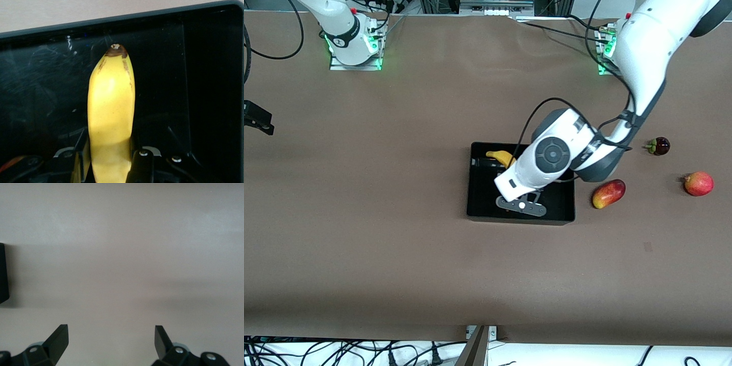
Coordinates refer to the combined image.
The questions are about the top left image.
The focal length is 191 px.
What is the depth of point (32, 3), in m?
0.223
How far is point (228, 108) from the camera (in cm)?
21.3
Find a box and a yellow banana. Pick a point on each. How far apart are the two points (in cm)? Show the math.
Box: at (111, 20), depth ≈ 13.3 cm
Yellow banana: at (111, 99), depth ≈ 14.0 cm
Difference in the image plane ≈ 5.7 cm
Depth difference = 14.0 - 13.3 = 0.7 cm
Straight-line distance = sqrt(difference in the image plane^2 + depth difference^2) = sqrt(5.7^2 + 0.7^2) = 5.7 cm
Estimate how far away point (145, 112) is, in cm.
27.8
